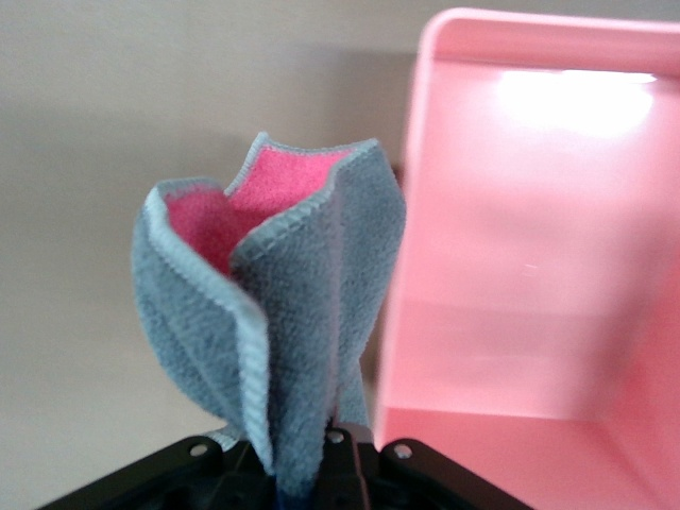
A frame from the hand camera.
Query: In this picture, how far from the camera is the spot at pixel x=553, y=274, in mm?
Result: 330 mm
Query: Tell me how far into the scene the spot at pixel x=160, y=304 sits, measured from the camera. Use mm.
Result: 103 mm
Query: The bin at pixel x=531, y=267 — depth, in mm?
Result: 328 mm
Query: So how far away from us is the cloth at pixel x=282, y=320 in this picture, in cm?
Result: 10.2 cm
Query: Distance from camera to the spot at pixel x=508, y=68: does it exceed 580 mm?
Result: No
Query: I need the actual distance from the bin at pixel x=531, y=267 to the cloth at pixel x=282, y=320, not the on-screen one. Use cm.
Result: 28.1 cm
